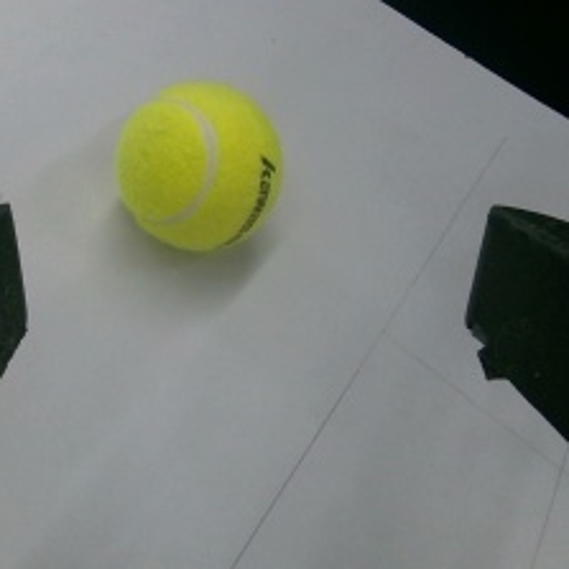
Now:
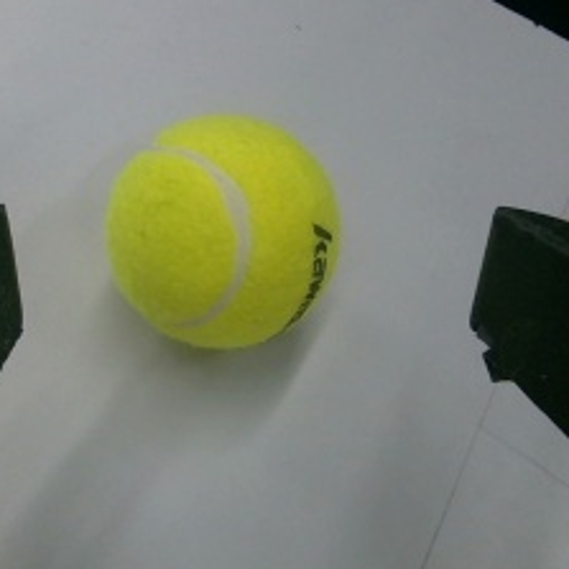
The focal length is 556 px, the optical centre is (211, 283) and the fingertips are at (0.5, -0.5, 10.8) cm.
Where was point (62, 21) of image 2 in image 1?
[82, 21]
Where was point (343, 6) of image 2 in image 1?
[312, 27]
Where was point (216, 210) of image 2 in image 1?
[196, 137]
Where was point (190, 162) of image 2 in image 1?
[180, 107]
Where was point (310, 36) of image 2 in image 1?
[283, 48]
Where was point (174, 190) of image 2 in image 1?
[168, 123]
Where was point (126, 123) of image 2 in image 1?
[131, 100]
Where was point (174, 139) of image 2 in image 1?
[171, 93]
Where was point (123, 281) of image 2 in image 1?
[126, 191]
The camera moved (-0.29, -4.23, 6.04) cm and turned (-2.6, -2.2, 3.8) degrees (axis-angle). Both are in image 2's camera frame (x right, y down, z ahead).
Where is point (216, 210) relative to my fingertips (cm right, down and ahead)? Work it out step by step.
In image 1: (196, 137)
Lens distortion: small
With the camera's turn undone = (196, 137) rotated by (2.6, 2.2, -3.8) degrees = (207, 110)
Shift in y = 110 - 210 = -100 px
Pixels from centre = 110 - 283 = -173 px
Depth = (focal length × move down - pixels from centre × move ahead) / shift = (556 × (-4.23) - (-173) × 6.04) / (-100) = (-2351.88 - (-1044.92)) / (-100) = -1306.96 / (-100) = 13.1 cm
Right of the camera = (x - centre x) × depth / focal length = (216 - 211) × 13.1 / 556 = 0.1 cm
Down from the camera = (y - centre y) × depth / focal length = (210 - 283) × 13.1 / 556 = -1.7 cm
Offset = (right, down, depth) - fingertips = (0.1, -1.7, 13.1) - (0.5, -0.5, 10.8) = (-0.4, -1.2, 2.3) cm
Between the fingers? no
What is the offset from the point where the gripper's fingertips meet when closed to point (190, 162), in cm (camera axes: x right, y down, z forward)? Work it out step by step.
In image 1: (180, 107)
Lens distortion: small
With the camera's turn undone = (180, 107) rotated by (2.6, 2.2, -3.8) degrees = (188, 81)
Shift in y = 81 - 162 = -81 px
Pixels from centre = 81 - 283 = -202 px
Depth = (focal length × move down - pixels from centre × move ahead) / shift = (556 × (-4.23) - (-202) × 6.04) / (-81) = (-2351.88 - (-1220.08)) / (-81) = -1131.8 / (-81) = 14.0 cm
Right of the camera = (x - centre x) × depth / focal length = (190 - 211) × 14.0 / 556 = -0.5 cm
Down from the camera = (y - centre y) × depth / focal length = (162 - 283) × 14.0 / 556 = -3.0 cm
Offset = (right, down, depth) - fingertips = (-0.5, -3.0, 14.0) - (0.5, -0.5, 10.8) = (-1.0, -2.5, 3.2) cm
Between the fingers? no
